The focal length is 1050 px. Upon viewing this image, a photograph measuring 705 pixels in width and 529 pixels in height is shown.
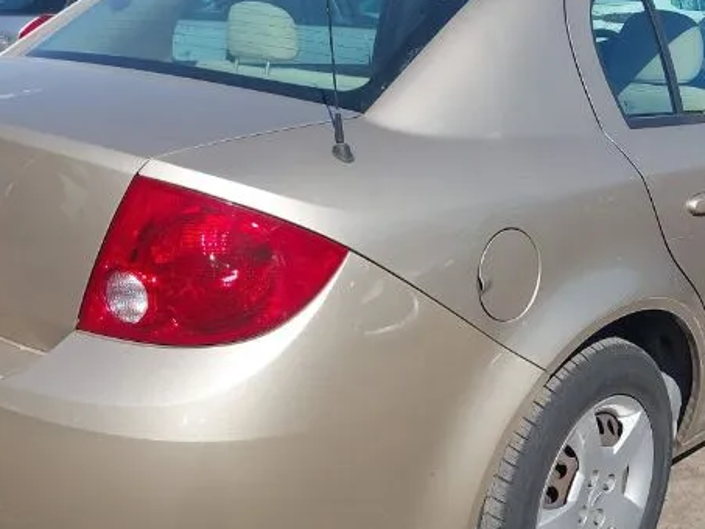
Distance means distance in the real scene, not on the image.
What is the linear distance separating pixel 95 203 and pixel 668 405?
1.51 m

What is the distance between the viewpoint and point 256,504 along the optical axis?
1849 millimetres

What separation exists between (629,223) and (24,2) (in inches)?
222

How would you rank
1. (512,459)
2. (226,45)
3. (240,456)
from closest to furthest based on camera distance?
(240,456)
(512,459)
(226,45)

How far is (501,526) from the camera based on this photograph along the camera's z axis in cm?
217

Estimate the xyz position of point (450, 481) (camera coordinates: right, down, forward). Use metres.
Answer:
(0.19, 0.42, 2.04)

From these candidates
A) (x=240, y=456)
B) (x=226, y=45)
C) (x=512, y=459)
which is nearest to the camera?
(x=240, y=456)

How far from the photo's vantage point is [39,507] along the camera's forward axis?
6.38 ft

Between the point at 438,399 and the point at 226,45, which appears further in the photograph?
the point at 226,45

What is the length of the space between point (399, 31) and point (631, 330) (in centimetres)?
92

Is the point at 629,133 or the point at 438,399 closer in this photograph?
the point at 438,399

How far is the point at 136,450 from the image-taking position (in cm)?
180

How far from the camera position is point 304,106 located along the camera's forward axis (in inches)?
83.8

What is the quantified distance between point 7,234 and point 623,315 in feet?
4.27

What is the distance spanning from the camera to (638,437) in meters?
2.55

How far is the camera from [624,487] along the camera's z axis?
8.43 feet

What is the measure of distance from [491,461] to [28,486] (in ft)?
2.89

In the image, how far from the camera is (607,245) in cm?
226

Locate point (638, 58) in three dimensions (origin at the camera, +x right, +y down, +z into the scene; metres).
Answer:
(0.71, -0.51, 2.58)

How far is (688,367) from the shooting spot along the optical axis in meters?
2.71

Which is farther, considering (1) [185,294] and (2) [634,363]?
(2) [634,363]

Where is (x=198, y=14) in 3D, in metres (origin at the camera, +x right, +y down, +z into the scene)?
(-0.40, -0.64, 2.75)

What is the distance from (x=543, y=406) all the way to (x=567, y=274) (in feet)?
0.92
